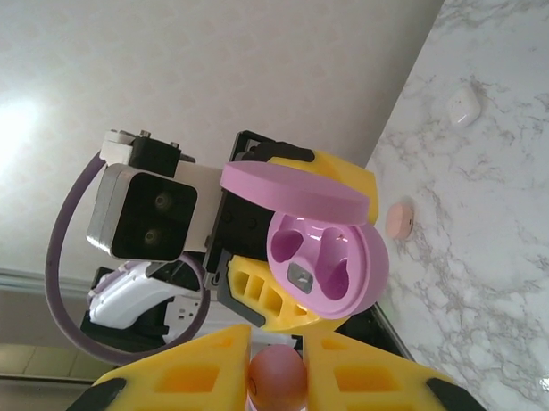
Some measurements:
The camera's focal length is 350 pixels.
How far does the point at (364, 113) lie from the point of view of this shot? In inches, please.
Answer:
approx. 29.6 in
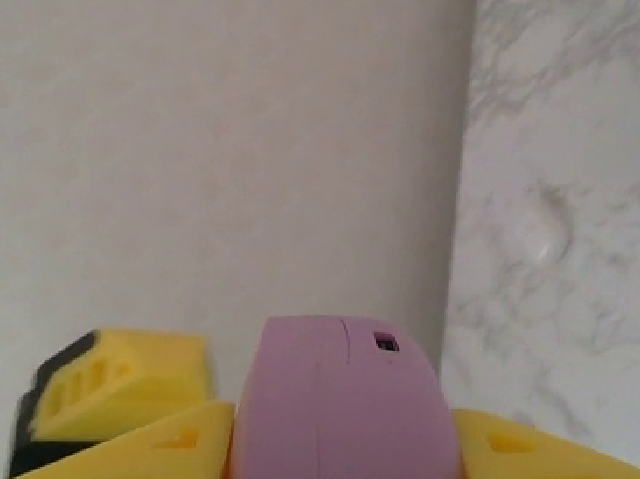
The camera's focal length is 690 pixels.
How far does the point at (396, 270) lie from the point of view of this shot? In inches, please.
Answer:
approx. 32.1 in
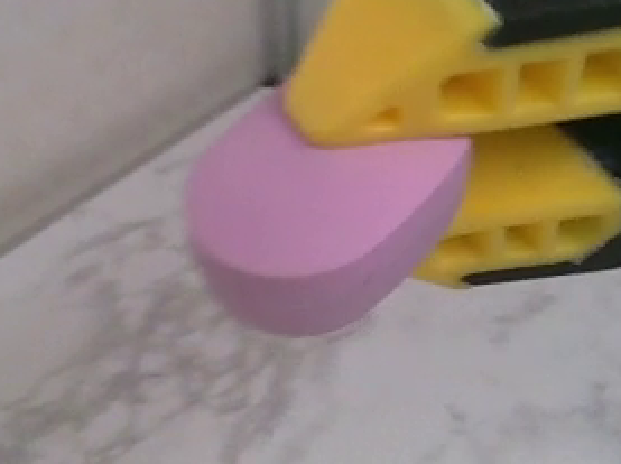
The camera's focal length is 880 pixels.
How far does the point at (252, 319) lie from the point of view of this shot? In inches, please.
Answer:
approx. 6.3 in
